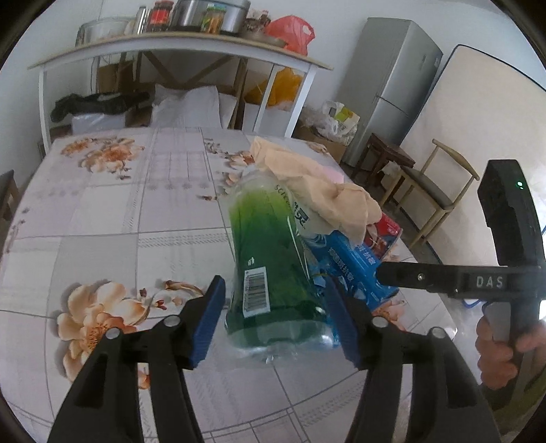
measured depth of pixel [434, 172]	48.3 inches.
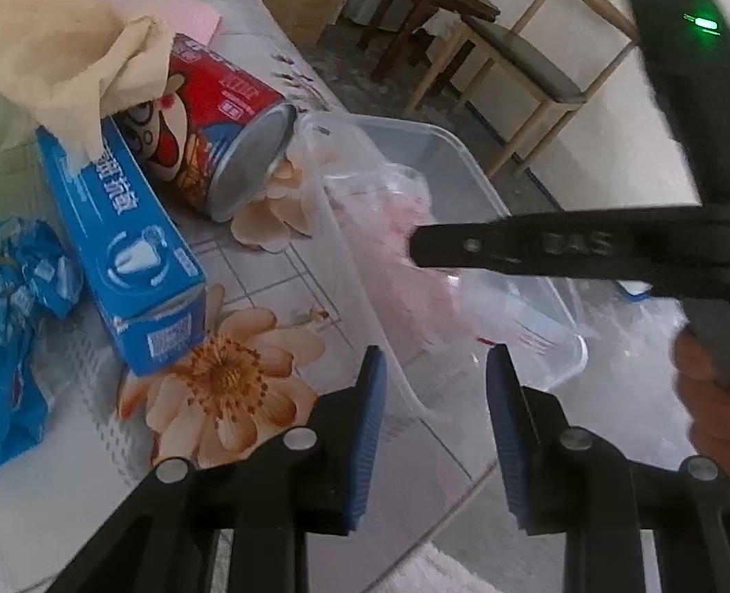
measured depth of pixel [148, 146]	6.0 inches.
